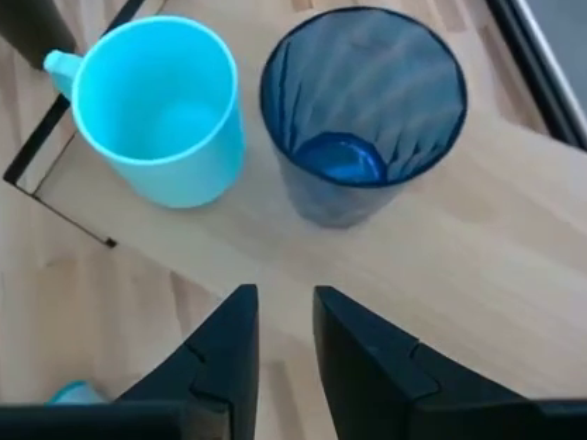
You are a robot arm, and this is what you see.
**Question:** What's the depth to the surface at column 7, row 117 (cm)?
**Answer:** 48.5 centimeters

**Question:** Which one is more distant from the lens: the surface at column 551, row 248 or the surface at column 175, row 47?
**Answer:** The surface at column 551, row 248

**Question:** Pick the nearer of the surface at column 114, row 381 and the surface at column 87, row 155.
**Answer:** The surface at column 87, row 155

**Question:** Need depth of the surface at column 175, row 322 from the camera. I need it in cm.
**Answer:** 42.7 centimeters

